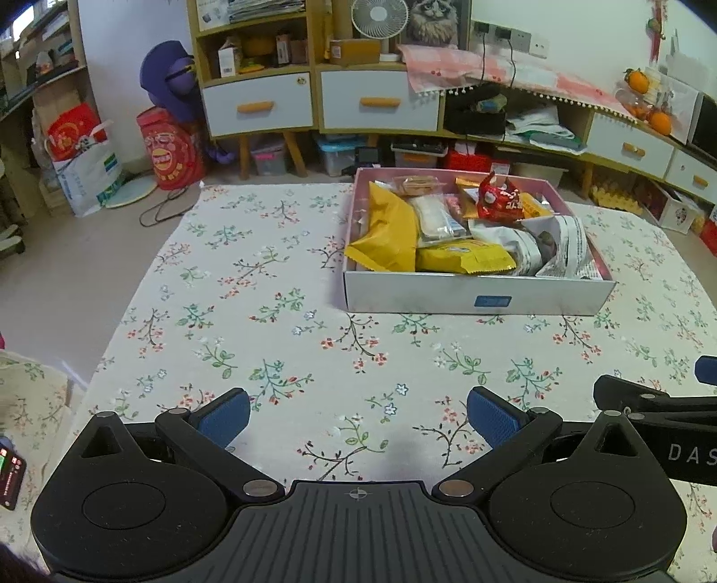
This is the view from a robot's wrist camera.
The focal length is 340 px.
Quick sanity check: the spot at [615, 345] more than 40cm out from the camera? No.
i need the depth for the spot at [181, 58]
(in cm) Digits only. 79.6
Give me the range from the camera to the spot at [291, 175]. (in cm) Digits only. 114.5
